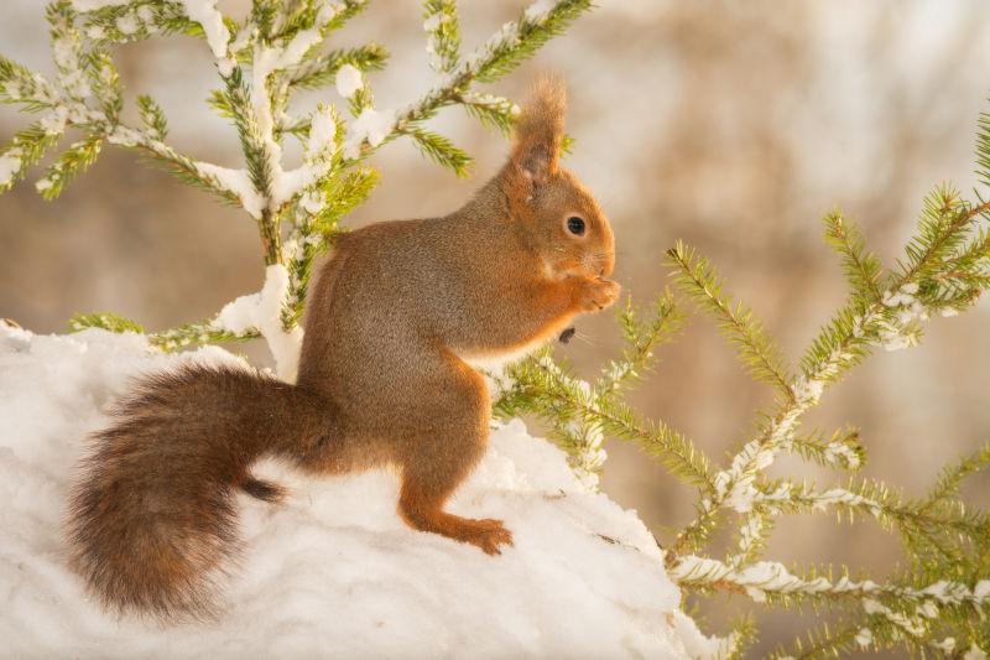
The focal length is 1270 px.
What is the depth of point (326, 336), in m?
0.59
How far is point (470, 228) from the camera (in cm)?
63.5
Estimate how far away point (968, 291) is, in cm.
52.0
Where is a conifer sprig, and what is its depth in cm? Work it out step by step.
Location: (731, 318)
Edge pixels: (673, 248), (793, 399)
Size in pixels = sqrt((793 - 673)^2 + (399 - 248)^2) = 193 px
Physical size ≈ 8.5 cm
Depth = focal length * physical size / size in pixels = 1270 * 8.5 / 193 = 55.9 cm
